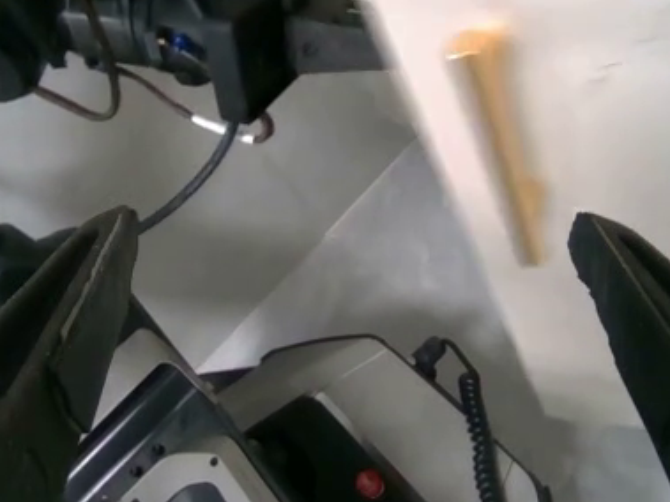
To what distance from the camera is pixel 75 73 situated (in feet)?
2.242

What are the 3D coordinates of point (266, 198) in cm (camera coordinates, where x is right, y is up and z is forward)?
(-11.5, 8.6, 95.2)

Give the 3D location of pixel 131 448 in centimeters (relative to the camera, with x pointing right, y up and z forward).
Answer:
(-16.4, -15.9, 46.2)

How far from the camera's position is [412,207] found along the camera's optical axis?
1.038 m

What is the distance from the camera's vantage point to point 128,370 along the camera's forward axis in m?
0.478

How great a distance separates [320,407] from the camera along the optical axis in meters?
0.641

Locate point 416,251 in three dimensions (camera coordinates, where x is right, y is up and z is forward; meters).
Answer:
(0.137, -0.001, 0.994)

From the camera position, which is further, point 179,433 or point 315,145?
point 315,145

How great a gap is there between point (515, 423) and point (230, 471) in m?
0.491

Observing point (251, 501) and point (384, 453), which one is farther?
point (384, 453)

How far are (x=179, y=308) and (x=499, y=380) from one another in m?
0.520

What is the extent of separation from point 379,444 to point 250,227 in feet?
1.527

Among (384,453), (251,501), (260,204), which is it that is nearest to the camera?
(251,501)

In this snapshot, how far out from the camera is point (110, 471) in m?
0.456

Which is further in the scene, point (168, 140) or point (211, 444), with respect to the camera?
point (168, 140)

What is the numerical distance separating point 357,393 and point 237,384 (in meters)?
0.151

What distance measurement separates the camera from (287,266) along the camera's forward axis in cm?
107.6

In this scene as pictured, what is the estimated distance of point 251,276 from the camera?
3.391 ft

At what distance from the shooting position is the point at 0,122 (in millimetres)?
652

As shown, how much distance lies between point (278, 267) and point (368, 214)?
0.192 meters

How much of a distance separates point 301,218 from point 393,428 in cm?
48.8

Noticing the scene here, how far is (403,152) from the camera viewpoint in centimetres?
109.8

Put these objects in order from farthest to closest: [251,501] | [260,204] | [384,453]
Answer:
[260,204] > [384,453] > [251,501]
